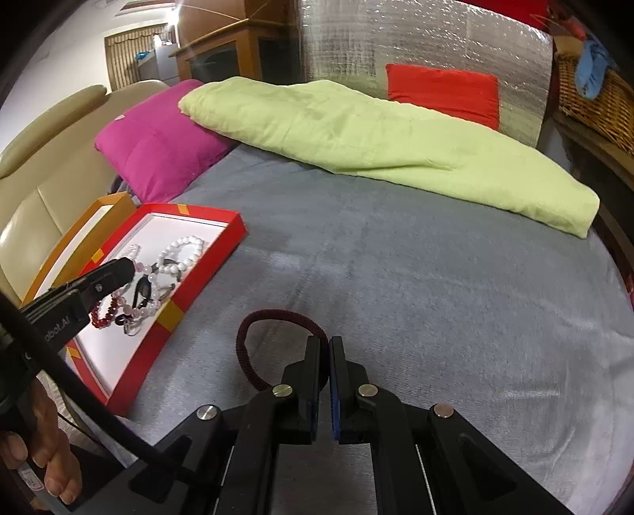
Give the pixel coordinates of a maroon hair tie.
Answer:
(253, 356)

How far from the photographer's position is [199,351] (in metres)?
0.198

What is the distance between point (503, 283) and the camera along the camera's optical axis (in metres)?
0.222

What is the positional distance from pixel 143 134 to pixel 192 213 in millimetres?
320

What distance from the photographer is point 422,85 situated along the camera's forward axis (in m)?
0.574

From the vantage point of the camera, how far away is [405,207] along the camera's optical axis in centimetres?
31.8

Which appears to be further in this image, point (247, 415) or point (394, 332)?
point (394, 332)

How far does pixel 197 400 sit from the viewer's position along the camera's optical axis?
168mm

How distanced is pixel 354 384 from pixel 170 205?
0.379 m

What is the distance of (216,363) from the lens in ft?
0.624

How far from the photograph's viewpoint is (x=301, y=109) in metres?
0.358

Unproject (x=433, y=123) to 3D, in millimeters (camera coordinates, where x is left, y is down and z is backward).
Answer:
(-219, -304, -365)

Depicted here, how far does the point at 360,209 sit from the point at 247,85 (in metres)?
0.397

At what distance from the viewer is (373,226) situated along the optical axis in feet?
0.965

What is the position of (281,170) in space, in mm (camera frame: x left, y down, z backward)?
(72, -199, -410)

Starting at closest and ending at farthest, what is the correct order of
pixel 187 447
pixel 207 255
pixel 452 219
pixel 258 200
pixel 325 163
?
pixel 187 447, pixel 207 255, pixel 452 219, pixel 258 200, pixel 325 163

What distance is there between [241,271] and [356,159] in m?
0.255

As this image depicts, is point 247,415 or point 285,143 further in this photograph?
point 285,143
